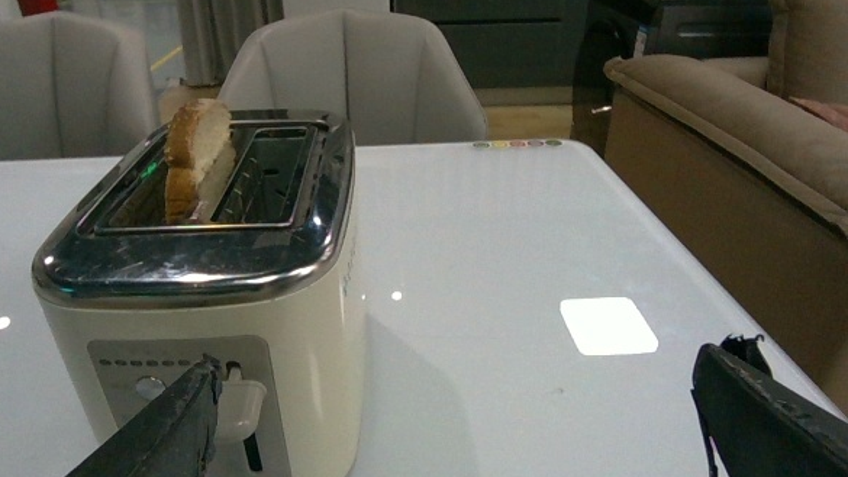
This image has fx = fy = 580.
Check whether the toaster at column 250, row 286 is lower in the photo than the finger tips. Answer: No
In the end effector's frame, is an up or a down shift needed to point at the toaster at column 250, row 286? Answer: Down
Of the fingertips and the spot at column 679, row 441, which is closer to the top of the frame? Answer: The fingertips
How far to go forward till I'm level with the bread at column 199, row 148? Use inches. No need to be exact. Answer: About 9 inches
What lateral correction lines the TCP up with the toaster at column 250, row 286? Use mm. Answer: Left 68 millimetres
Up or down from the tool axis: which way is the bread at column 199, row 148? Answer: Down
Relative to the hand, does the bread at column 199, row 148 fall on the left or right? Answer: Left
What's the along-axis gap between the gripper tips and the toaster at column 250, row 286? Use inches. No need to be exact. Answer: About 5 inches
